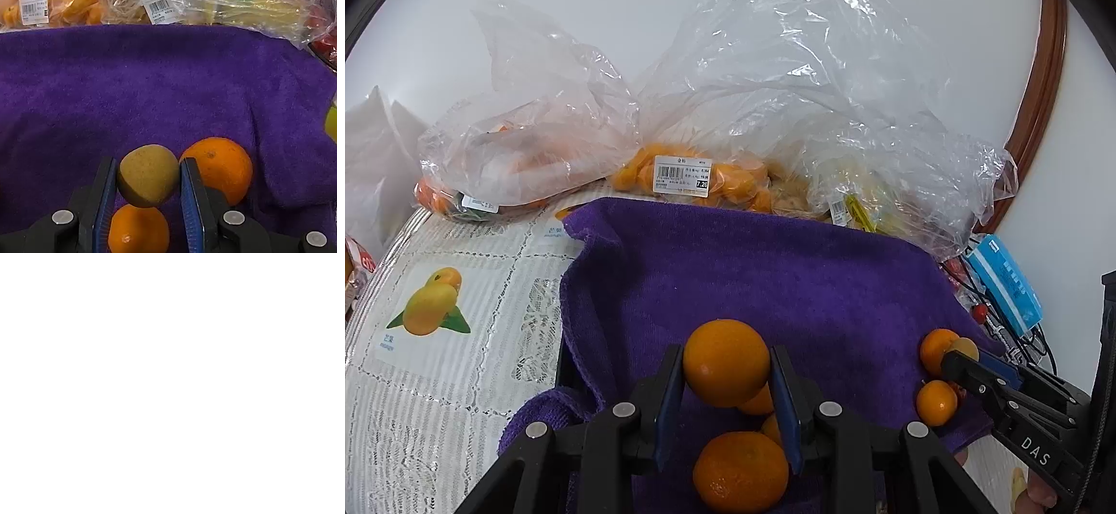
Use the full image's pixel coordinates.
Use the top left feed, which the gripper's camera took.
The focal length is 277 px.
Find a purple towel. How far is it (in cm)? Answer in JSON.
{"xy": [121, 77], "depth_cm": 24.0}
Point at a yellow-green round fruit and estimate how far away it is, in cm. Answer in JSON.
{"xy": [149, 180], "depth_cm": 10.4}
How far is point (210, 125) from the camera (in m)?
0.193
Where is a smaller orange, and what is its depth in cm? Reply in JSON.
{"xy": [138, 233], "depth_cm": 11.7}
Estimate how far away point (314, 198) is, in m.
0.112
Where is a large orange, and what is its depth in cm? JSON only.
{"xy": [221, 166], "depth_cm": 13.5}
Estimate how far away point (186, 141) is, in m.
0.184
